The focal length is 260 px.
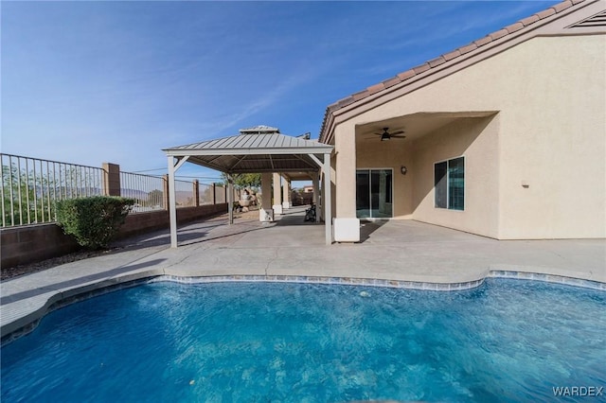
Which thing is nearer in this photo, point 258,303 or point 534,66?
point 258,303

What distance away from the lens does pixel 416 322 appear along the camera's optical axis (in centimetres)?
420

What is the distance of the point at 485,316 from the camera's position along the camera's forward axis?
432 centimetres

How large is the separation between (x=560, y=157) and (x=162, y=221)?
16214 millimetres

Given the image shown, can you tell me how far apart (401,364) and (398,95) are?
762 cm

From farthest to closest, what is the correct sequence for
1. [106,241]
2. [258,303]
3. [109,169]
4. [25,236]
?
[109,169], [106,241], [25,236], [258,303]

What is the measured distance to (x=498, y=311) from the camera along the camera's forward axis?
4.45m

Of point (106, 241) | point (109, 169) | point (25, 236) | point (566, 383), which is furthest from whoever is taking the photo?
point (109, 169)

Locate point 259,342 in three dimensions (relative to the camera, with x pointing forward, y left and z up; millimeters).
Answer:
(3807, 627, -2060)

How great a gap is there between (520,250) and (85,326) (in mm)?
9879

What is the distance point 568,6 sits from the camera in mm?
8094

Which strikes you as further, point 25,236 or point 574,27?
point 574,27

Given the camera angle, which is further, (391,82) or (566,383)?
(391,82)

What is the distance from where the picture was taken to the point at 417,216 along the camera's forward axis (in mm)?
14016

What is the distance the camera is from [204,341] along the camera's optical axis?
12.7ft

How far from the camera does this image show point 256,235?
10.7 meters

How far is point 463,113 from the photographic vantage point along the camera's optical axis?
850 cm

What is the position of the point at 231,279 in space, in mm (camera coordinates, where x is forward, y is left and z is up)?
(5809, 1587, -1735)

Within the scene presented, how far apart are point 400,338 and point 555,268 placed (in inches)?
168

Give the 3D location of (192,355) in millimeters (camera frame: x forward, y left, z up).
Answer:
(3559, 1501, -2093)

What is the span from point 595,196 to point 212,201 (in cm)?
2095

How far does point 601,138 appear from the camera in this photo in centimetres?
838

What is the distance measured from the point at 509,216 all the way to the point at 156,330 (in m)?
10.1
